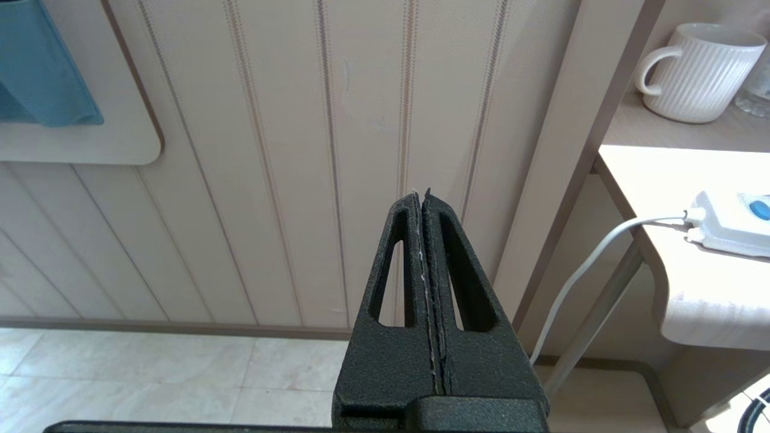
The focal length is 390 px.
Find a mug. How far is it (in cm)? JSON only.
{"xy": [710, 56], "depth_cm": 40.5}
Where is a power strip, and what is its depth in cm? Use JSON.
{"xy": [728, 215], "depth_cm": 29.9}
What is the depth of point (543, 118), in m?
0.571
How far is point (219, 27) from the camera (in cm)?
50.0
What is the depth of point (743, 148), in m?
0.416
